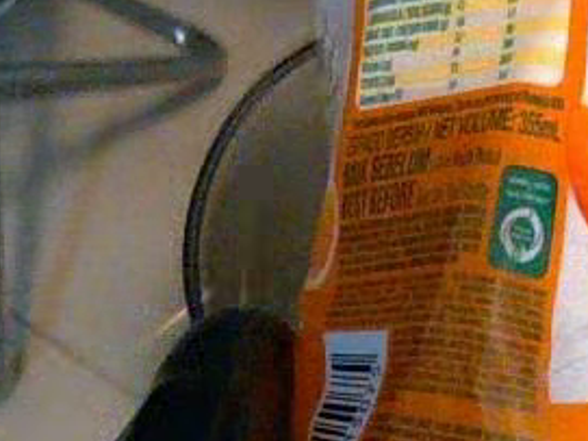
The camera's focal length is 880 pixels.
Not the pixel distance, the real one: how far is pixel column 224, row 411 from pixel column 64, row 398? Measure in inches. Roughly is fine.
27 in
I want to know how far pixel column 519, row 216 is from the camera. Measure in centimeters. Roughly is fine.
7 cm
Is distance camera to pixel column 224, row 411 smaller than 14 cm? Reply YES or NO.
YES
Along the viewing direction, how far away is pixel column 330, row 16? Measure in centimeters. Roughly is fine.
9 cm
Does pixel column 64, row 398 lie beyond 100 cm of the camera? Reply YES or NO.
NO
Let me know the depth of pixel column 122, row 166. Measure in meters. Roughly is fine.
0.75 m
